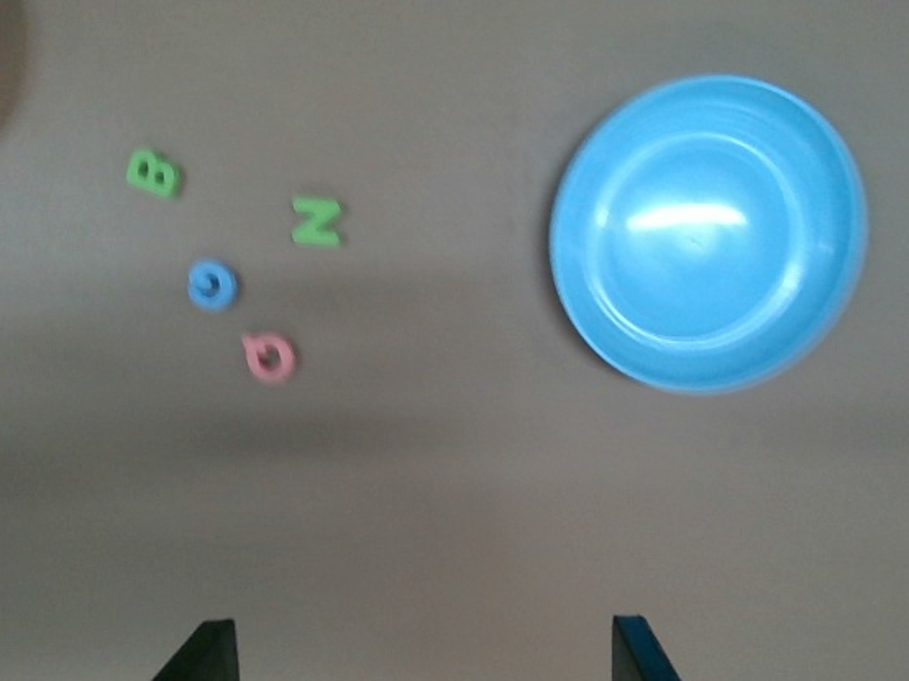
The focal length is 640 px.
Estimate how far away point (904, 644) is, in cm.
49.2
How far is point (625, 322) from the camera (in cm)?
43.3
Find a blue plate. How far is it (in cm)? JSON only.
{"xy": [709, 225], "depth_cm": 42.1}
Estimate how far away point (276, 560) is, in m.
0.490
